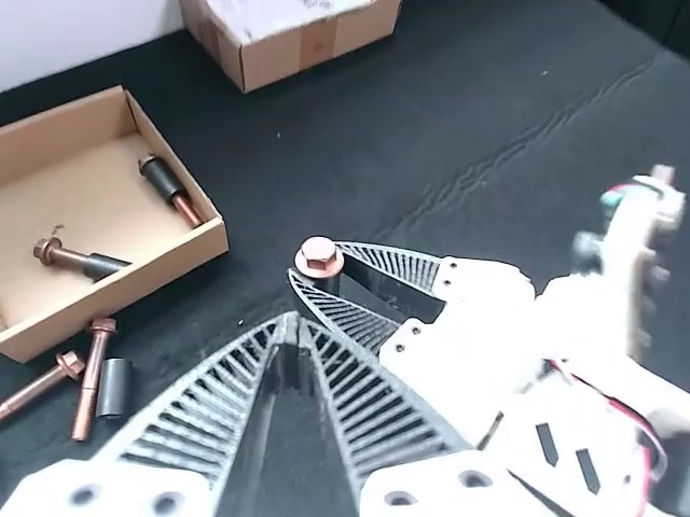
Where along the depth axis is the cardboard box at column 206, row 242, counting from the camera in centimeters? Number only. 35.4
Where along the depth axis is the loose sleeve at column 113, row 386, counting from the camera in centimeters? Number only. 31.5
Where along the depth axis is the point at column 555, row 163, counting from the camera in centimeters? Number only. 45.1
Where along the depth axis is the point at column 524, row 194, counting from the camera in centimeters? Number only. 43.0
